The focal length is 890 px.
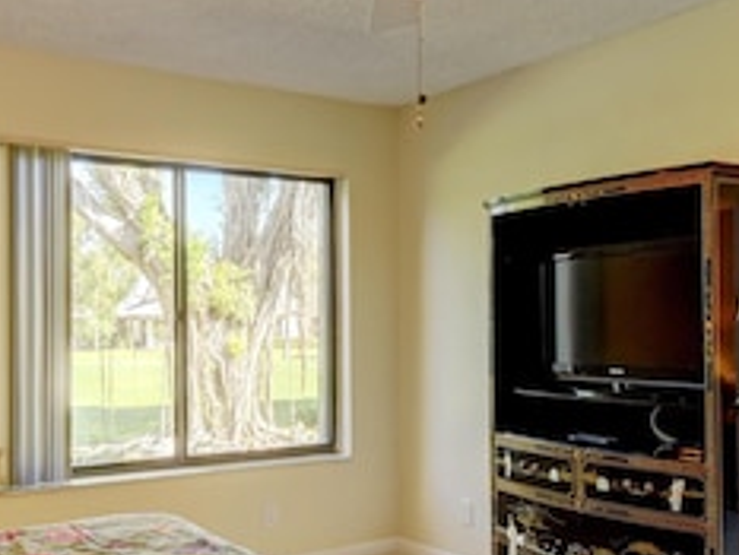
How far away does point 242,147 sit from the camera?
4.52m

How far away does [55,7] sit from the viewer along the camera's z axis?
134 inches

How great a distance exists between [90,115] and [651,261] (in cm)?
249

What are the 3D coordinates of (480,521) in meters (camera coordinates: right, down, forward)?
(0.55, 1.25, 4.52)

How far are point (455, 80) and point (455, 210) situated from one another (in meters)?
0.65

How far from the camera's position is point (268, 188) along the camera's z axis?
4.75 m

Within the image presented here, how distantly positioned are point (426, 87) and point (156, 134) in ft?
4.68

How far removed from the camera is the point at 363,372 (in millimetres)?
4909

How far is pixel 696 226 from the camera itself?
3267 mm

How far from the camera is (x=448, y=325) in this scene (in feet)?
15.6

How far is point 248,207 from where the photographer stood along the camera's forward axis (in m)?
4.68

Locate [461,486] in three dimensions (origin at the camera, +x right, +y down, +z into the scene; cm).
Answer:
(46, 110, 462)

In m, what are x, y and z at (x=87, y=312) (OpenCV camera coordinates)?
(-1.34, 0.17, 4.12)

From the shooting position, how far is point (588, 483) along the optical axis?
3272mm

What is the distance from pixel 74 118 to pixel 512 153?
207 centimetres

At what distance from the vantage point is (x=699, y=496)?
2942 millimetres

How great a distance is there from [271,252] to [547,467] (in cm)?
197

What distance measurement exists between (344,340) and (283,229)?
689mm
